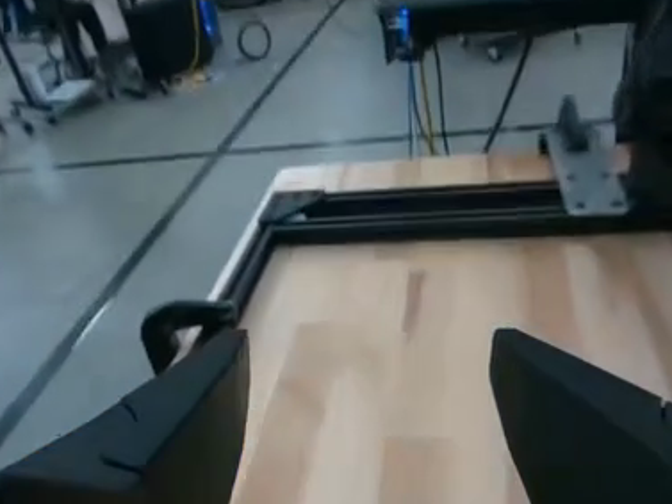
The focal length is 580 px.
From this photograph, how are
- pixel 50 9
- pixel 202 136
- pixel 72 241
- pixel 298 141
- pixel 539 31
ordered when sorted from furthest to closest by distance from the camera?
pixel 50 9 > pixel 202 136 > pixel 298 141 > pixel 72 241 > pixel 539 31

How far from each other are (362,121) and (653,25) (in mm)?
2702

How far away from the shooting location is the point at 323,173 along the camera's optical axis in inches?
26.81

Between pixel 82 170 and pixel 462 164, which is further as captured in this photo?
pixel 82 170

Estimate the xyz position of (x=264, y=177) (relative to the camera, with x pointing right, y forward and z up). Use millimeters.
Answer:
(-338, 2711, 352)

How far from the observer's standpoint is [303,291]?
20.26 inches

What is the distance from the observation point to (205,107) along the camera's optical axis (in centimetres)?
367.6

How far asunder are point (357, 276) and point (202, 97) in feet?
11.903

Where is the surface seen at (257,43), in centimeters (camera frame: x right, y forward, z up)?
(-64.4, 467.7, 170.0)

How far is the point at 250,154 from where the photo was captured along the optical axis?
116.32 inches

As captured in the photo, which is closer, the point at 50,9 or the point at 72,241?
the point at 72,241

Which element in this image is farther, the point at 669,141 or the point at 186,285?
the point at 186,285

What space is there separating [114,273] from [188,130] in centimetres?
140.0

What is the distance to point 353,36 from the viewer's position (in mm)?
4400

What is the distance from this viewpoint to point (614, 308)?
43.4cm

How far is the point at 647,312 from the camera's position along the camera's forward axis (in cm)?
42.5

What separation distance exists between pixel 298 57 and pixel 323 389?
411.6 centimetres

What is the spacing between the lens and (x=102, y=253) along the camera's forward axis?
238.4 cm

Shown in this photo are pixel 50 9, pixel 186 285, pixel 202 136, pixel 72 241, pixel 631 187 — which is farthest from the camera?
pixel 50 9

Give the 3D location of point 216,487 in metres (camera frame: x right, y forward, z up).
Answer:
(-0.017, 0.083, -0.034)

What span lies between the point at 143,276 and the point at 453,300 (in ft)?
6.259

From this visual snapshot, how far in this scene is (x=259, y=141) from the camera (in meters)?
3.068

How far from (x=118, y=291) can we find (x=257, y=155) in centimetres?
110.6
